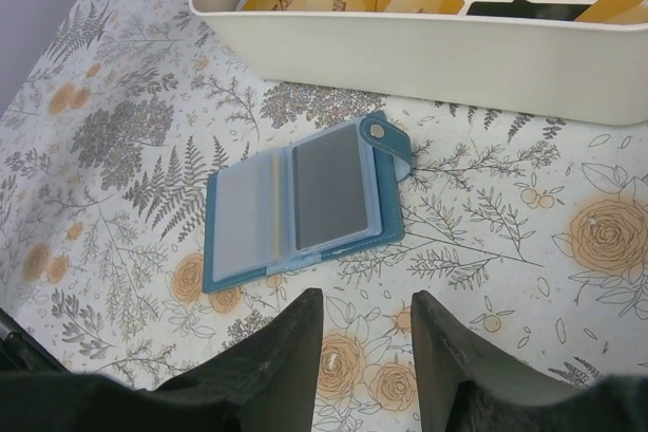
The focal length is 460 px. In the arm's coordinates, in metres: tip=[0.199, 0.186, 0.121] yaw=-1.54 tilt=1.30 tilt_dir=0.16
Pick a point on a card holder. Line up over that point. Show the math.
Card holder: pixel (303, 207)
Spot straight below the gripper: (460, 354)
Offset right in the image ≈ -0.098 m
Offset up in the image ≈ 0.105 m
Image right, in the arm's axes = (cos(yaw), sin(yaw)) = (cos(-1.54), sin(-1.54)) = (0.031, -1.000)
Image up, in the arm's axes = (-sin(yaw), cos(yaw)) = (1.000, 0.031)
Move = offset right * image right + offset up * image up = -0.098 * (0.031, -1.000) + 0.105 * (1.000, 0.031) = (0.102, 0.101) m
Target = tip + move = (0.199, 0.186) + (0.102, 0.101) = (0.301, 0.287) m
Length of the move = sqrt(0.102^2 + 0.101^2) = 0.144 m
Lined up before the move (within 0.02 m)? 0.144 >= 0.02, so no
